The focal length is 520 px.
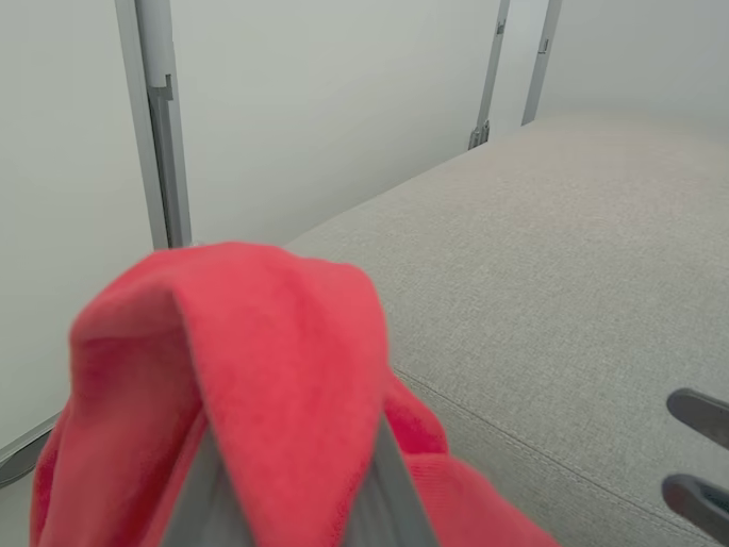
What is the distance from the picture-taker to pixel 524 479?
39.0 cm

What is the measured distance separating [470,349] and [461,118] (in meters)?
1.130

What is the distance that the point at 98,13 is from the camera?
559 mm

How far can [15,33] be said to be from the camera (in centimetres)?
49.4

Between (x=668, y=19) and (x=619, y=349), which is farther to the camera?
(x=668, y=19)

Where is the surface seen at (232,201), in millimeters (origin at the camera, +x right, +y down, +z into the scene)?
(-220, -121, 852)

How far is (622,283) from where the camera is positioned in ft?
1.737

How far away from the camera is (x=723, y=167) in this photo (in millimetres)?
856

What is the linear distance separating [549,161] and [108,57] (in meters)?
0.642

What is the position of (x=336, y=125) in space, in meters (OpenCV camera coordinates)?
(-0.053, -0.289, 1.008)

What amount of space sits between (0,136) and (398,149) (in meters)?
0.884

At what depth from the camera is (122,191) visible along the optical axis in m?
0.669

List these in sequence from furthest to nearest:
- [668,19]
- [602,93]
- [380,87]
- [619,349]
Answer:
[602,93]
[668,19]
[380,87]
[619,349]

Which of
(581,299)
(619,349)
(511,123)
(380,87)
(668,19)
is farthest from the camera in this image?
(511,123)

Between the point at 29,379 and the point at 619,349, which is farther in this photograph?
the point at 29,379

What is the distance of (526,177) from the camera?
766mm

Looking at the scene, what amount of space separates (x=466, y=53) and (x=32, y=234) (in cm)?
112.8

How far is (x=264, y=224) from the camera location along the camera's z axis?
94.0 cm

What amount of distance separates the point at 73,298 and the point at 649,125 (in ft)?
3.650

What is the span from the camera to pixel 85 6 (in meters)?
0.544

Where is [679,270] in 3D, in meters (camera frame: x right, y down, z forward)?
(0.320, -0.003, 0.557)

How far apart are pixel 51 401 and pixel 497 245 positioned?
627 millimetres
